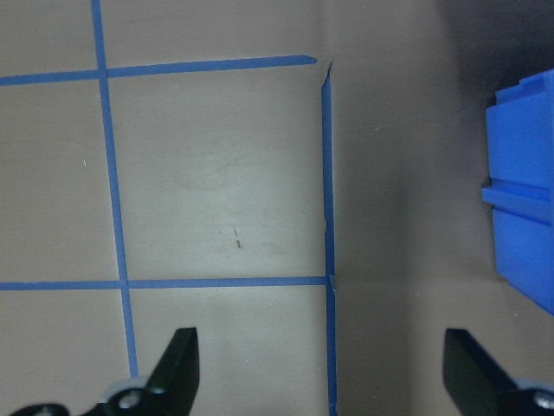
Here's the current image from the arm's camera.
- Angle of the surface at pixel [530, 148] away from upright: 0 deg
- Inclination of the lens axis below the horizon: 80 deg
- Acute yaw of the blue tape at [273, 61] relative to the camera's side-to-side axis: 3 deg
